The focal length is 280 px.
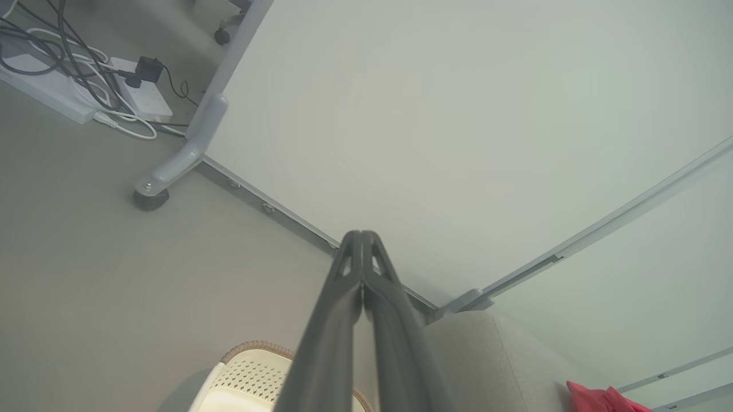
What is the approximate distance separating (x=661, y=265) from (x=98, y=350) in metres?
1.435

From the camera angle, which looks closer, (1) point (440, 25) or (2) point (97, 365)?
(2) point (97, 365)

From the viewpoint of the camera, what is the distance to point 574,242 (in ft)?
2.744

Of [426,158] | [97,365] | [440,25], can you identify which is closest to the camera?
[97,365]

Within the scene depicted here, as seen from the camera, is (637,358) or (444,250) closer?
(444,250)

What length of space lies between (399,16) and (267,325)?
0.696 meters

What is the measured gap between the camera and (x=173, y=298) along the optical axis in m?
0.523

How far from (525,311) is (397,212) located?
2.218 ft

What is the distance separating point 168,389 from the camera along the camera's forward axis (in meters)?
0.432

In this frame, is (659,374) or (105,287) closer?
(105,287)

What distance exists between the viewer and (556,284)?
943 mm

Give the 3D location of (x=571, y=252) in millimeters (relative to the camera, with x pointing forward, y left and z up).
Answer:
(856, -639, -108)

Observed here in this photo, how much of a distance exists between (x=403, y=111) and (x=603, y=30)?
412 mm

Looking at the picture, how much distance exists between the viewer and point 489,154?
677 mm

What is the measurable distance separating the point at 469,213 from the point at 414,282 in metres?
0.320

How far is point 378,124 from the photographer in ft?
2.108

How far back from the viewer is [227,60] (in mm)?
571

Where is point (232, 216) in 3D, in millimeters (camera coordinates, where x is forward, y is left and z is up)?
(744, 365, 5)

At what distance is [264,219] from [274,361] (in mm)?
462

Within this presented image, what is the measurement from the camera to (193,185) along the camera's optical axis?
2.356 feet

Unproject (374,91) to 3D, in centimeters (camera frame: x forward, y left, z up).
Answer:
(60.1, -1.5, 27.5)

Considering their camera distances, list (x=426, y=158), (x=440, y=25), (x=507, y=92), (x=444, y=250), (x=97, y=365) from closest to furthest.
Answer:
1. (x=97, y=365)
2. (x=440, y=25)
3. (x=507, y=92)
4. (x=426, y=158)
5. (x=444, y=250)

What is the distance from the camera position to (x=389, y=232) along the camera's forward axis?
0.831 meters
